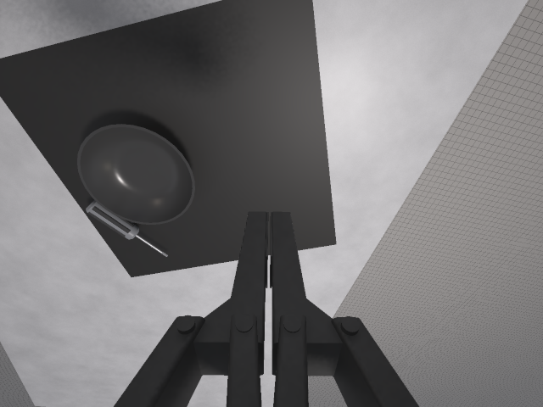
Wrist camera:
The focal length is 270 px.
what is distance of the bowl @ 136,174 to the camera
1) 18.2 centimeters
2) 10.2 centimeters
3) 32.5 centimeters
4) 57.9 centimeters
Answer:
3
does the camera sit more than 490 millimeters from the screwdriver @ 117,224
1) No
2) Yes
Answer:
1
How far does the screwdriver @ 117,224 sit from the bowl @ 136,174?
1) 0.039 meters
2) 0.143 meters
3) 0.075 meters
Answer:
3
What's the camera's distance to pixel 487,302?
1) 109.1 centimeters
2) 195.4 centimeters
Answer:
2
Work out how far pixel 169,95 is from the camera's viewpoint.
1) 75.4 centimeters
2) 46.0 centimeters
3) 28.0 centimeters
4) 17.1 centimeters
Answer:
3
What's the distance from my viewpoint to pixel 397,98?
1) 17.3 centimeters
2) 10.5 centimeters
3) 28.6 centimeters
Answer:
3
